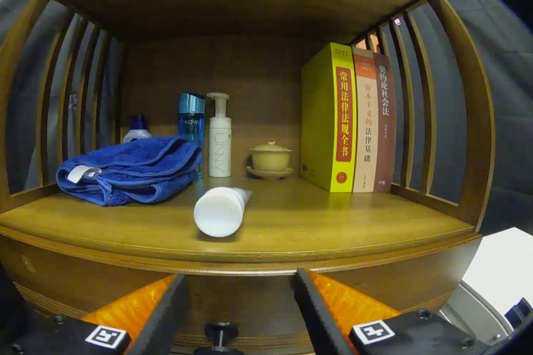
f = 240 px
> Tell me if the white tube near [220, 206] would slide into a 5 cm opening without touching the sides.
A) No
B) Yes
B
